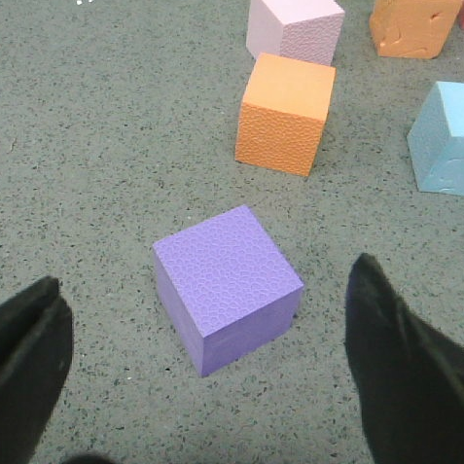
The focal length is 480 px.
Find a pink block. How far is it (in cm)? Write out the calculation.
Location: (299, 28)
Endpoints: (248, 23), (340, 32)
Span in the image = sqrt((340 - 248)**2 + (32 - 23)**2) = 92 px
Real span ~ 8.4 cm
Depth = focal length * real span / span in the image = 480 * 8.4 / 92 = 43.8 cm
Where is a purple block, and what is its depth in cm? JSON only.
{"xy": [230, 289], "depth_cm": 24.2}
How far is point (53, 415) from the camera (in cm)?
25.8
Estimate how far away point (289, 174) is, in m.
0.371
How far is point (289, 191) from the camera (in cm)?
36.1
